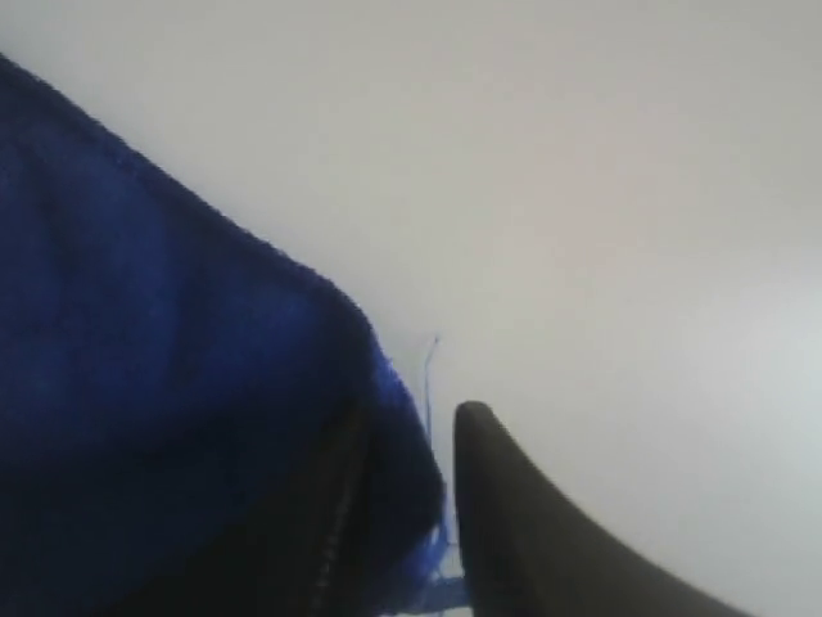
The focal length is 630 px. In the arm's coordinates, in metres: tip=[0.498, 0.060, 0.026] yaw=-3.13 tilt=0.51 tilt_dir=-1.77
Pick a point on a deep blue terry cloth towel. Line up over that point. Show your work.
Deep blue terry cloth towel: at (177, 359)
Where the gripper would land: (394, 439)
Error right in the image ≈ -0.045 m
Error up in the image ≈ 0.017 m
Image right, in the arm's axes = (cos(yaw), sin(yaw)) = (cos(-3.13), sin(-3.13)) = (-1.000, -0.012)
Image up, in the arm's axes = (-sin(yaw), cos(yaw)) = (0.012, -1.000)
Move = error right × image right + error up × image up = -0.045 × (-1.000, -0.012) + 0.017 × (0.012, -1.000) = (0.045, -0.016) m
Goal = tip + move = (0.498, 0.060) + (0.045, -0.016) = (0.543, 0.044) m
Length of the move = √(0.045² + (-0.016)²) = 0.048 m
Lined up already (within 0.02 m)? 0.048 ≥ 0.02, so no
